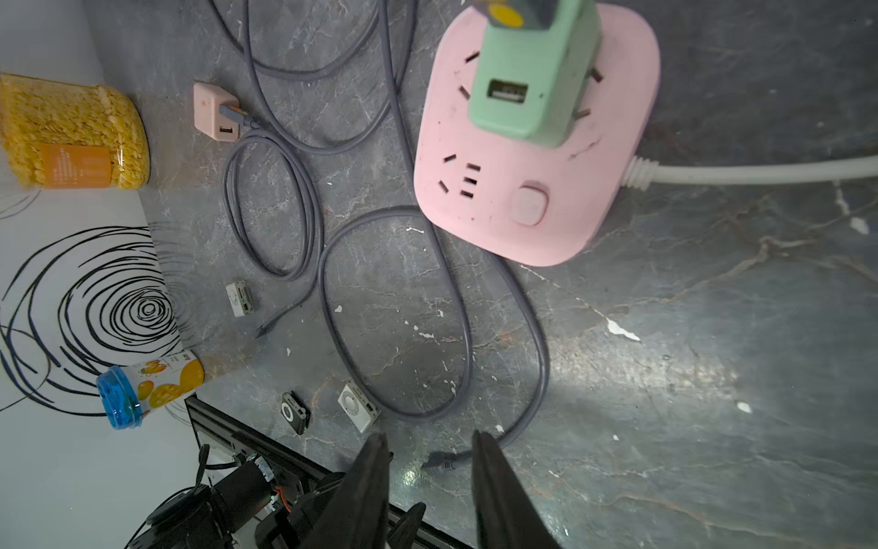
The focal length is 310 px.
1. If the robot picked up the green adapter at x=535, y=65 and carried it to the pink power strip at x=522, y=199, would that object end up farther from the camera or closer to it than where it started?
farther
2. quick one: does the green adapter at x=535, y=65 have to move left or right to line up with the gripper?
left
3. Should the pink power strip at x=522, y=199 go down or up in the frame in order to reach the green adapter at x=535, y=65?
up
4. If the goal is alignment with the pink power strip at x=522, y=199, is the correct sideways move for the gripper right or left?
right
